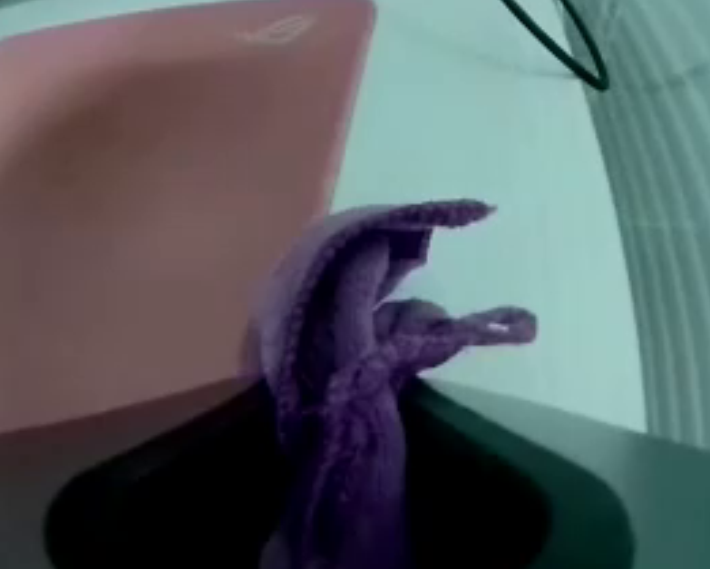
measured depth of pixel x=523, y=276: 6.2 inches
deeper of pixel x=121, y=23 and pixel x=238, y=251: pixel x=121, y=23
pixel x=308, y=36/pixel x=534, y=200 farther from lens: pixel x=308, y=36
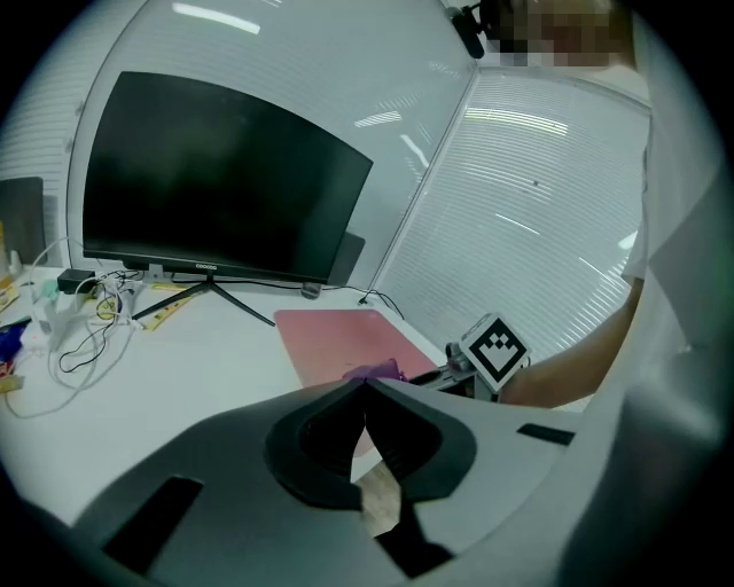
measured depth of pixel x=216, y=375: 8.7 inches
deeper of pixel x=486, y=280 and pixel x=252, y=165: pixel x=486, y=280
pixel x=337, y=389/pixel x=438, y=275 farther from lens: pixel x=438, y=275
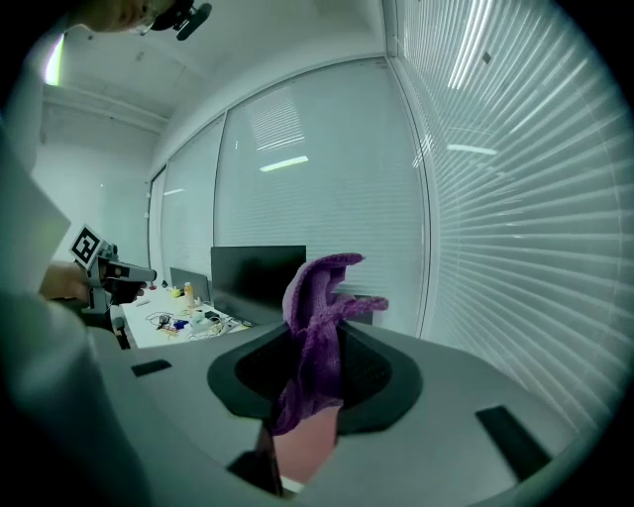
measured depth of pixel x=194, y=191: 40.9 inches
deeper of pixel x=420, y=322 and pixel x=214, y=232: pixel x=214, y=232
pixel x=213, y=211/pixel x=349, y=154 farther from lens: pixel x=213, y=211
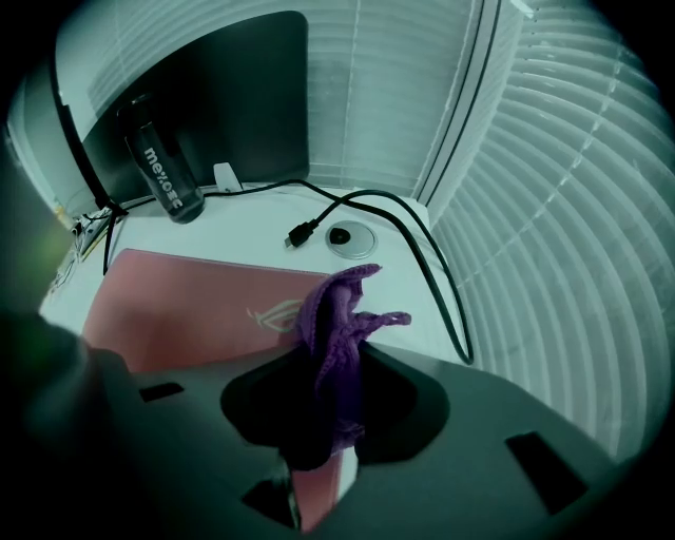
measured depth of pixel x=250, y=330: 5.0 inches
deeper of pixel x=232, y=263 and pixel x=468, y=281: pixel x=468, y=281
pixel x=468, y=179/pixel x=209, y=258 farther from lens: pixel x=468, y=179
